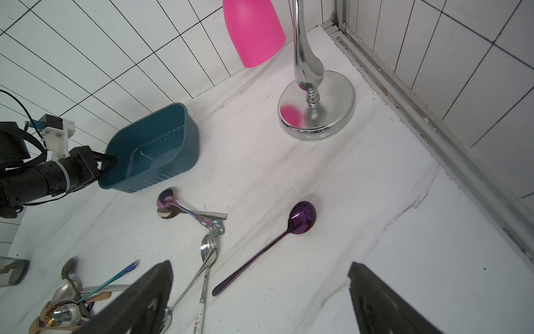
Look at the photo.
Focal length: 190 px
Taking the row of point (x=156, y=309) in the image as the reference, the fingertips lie above it.
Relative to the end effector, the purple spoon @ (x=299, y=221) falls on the right.
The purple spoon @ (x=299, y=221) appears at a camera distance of 28 centimetres.
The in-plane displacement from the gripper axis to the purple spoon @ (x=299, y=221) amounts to 6 centimetres right and 10 centimetres down.
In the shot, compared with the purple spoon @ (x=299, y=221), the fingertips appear lower.
